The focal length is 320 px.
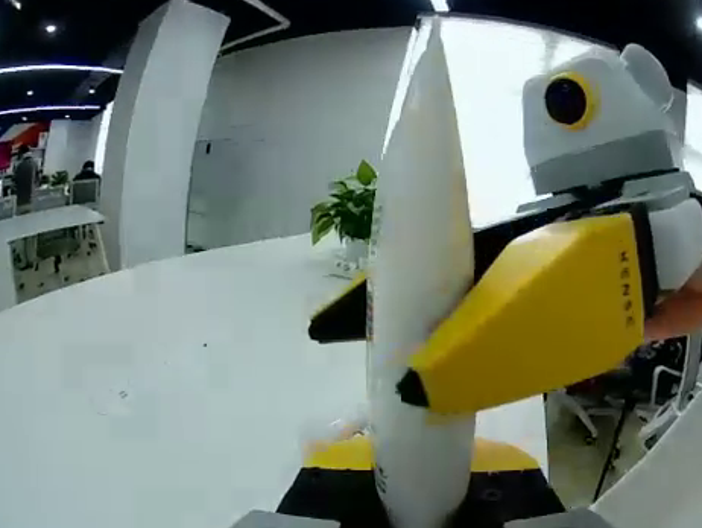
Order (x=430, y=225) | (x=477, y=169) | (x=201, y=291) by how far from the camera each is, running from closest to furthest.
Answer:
(x=430, y=225) < (x=201, y=291) < (x=477, y=169)

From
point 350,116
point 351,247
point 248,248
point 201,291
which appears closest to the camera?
point 201,291

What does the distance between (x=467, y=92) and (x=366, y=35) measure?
3.547 ft

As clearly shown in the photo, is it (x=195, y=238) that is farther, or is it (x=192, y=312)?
(x=195, y=238)

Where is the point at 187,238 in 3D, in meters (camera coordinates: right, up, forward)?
(-2.021, 0.342, 3.572)

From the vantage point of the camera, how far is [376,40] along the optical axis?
7.693 ft

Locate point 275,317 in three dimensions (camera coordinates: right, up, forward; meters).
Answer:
(-0.175, -0.118, 0.716)

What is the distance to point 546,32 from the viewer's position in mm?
1759

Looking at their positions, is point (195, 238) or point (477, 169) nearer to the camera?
point (477, 169)

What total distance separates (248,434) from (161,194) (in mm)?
2614

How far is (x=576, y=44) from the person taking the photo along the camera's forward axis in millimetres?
1675

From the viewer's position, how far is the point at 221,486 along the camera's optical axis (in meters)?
0.275

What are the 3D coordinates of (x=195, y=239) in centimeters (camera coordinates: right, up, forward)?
(-187.9, 31.3, 352.1)

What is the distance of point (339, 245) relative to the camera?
151.9 cm

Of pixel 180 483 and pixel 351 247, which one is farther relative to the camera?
pixel 351 247

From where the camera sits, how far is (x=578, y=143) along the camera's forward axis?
10.6 cm

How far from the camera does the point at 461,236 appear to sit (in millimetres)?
60

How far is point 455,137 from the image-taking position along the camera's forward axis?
0.061m

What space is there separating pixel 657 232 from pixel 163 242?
9.872 ft

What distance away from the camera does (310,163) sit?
2765 mm

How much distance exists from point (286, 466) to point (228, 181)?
3.305 metres

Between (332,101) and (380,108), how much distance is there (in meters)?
0.474

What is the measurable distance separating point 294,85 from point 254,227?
143.1 centimetres
